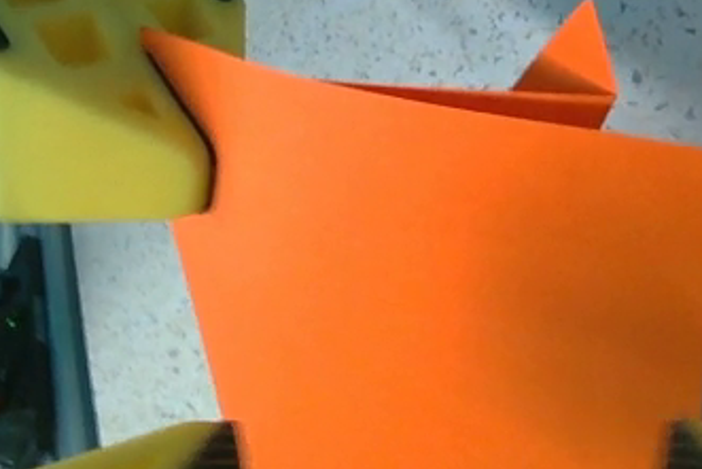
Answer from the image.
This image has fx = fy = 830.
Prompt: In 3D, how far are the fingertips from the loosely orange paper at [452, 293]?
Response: 1.0 inches

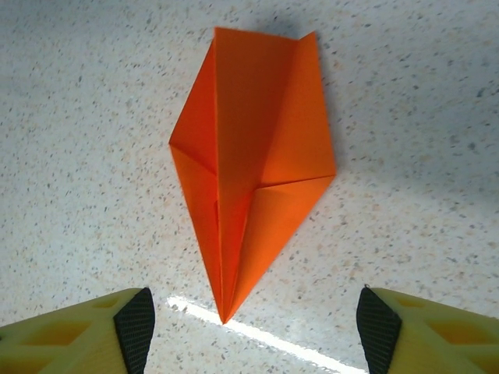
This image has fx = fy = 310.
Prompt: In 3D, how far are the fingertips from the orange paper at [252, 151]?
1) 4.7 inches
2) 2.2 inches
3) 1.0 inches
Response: 1

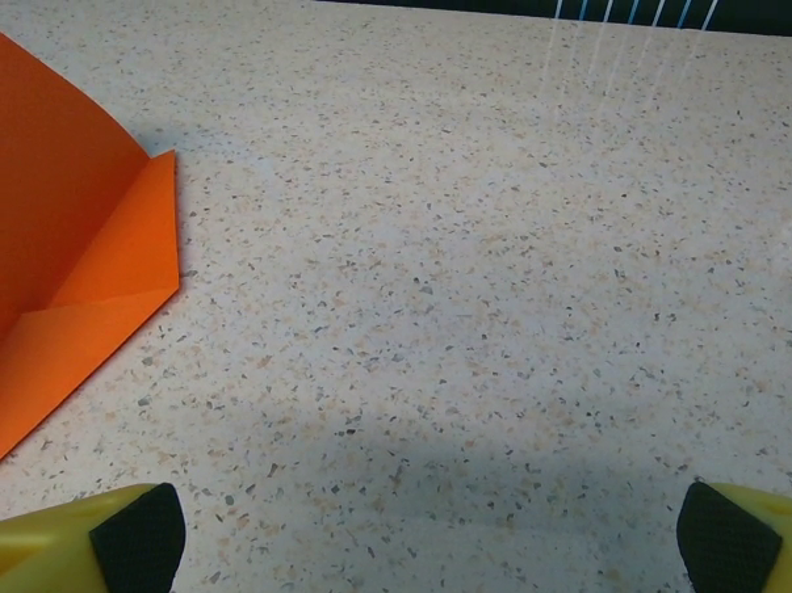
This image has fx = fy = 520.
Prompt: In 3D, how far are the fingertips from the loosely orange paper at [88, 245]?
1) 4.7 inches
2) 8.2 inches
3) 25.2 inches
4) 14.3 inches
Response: 2

